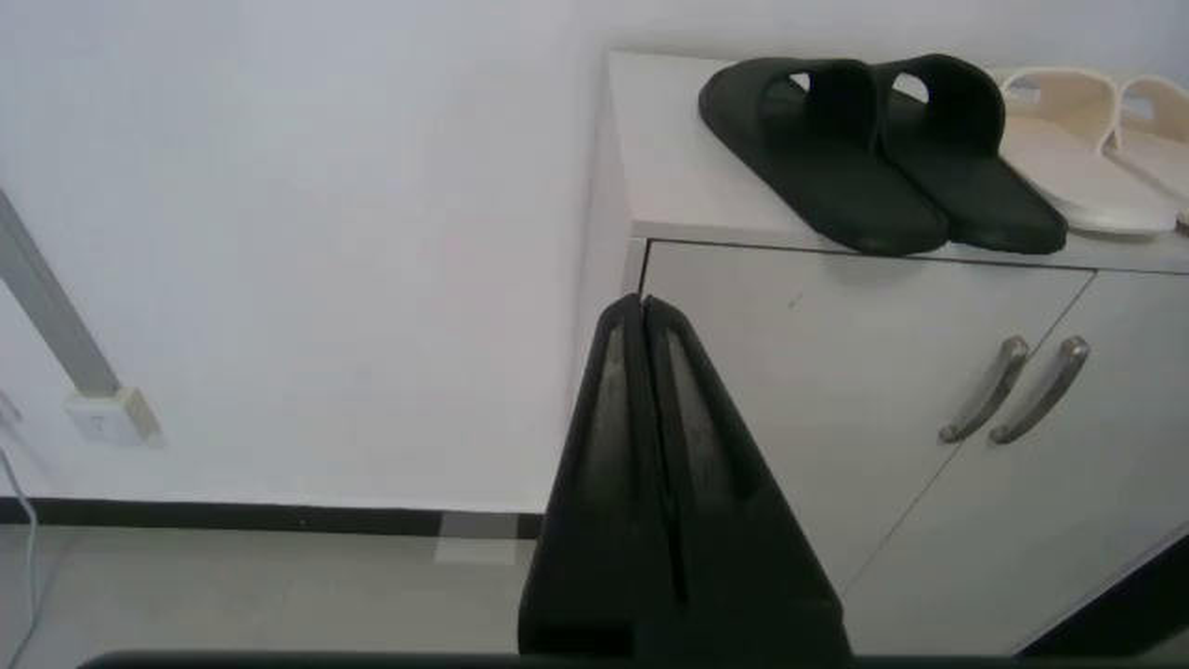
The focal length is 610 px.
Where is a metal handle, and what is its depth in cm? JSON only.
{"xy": [1074, 350], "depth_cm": 36.8}
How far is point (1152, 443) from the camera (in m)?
0.459
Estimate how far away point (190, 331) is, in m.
0.700
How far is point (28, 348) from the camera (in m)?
0.704
